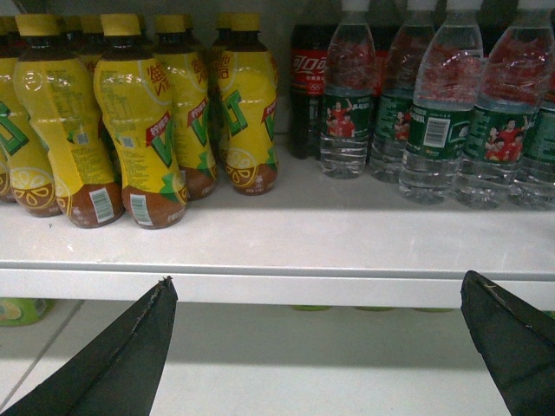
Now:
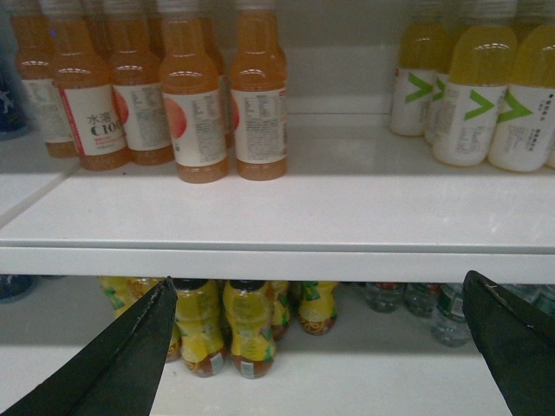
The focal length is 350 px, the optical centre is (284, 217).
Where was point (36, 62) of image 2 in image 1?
out of view
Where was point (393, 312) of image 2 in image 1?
[353, 178]
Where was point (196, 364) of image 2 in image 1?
[69, 199]
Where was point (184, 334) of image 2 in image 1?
[45, 148]
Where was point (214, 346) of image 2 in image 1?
[94, 174]
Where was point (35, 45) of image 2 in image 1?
out of view
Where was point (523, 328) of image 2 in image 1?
on the gripper
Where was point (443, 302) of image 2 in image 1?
[412, 137]
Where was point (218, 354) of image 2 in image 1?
[102, 190]
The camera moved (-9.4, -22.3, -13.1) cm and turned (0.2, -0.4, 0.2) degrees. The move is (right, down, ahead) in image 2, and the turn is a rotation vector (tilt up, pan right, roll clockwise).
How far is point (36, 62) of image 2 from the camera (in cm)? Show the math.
Same point in image 1: out of view, so can't triangulate
Depth by eye: about 42.4 cm
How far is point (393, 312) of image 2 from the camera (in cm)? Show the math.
Same point in image 1: (353, 178)
Lens distortion: small
With the camera's turn undone = (353, 178) rotated by (-0.2, 0.4, -0.2) degrees = (355, 179)
Parallax in y = 179 - 312 = -133 px
Pixels from centre = 179 - 217 = -38 px
Depth = (focal length * move down - pixels from centre * move ahead) / parallax = (350 * (-22.3) - (-38) * (-13.1)) / (-133) = (-7805 - 497.8) / (-133) = -8302.8 / (-133) = 62.4 cm
